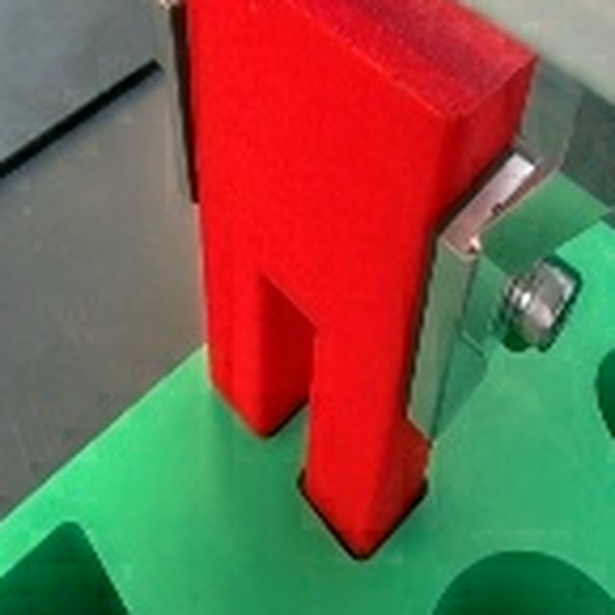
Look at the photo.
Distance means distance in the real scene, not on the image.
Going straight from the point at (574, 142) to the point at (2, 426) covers 23 centimeters.
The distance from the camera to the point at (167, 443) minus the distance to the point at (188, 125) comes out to 3 centimeters.
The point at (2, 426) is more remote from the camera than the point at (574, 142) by 16 centimeters.
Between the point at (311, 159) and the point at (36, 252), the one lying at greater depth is the point at (36, 252).
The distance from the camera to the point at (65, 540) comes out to 18 centimeters.
